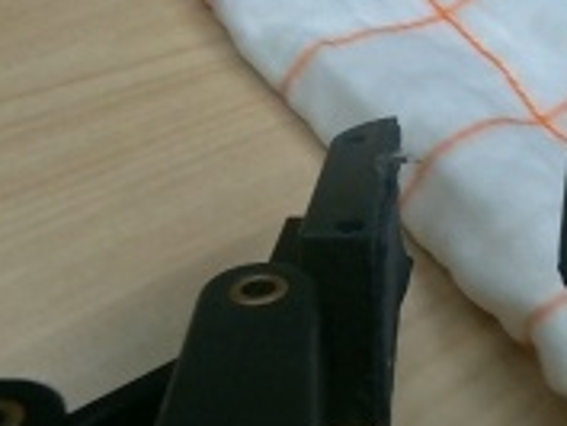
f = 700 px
[request] Find the distance between pixel (466, 315) and pixel (386, 81). Report lengths in cm. Tell me briefly.
[reply] About 5.9 cm, straight-line.
[request] Which one is more distant from the lens: pixel (507, 296) or pixel (62, 187)? Tell me briefly.
[reply] Pixel (62, 187), it's more distant.
[request] When you look at this photo, can you tell me which of the two, pixel (139, 24) or pixel (466, 315), is positioned farther away from the camera that took it? Tell me briefly.
[reply] Pixel (139, 24) is the more distant one.
